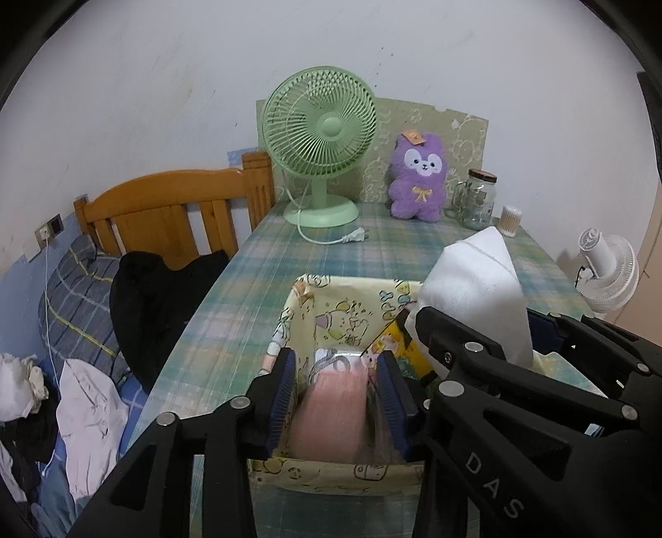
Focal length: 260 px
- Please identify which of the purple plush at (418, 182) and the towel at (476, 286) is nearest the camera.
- the towel
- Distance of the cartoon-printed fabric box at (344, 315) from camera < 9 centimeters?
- nope
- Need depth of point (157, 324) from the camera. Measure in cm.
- about 58 centimeters
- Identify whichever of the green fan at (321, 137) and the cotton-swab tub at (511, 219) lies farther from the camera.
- the cotton-swab tub
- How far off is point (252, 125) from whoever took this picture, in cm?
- about 52 centimeters
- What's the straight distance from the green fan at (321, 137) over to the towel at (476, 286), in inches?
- about 14 inches
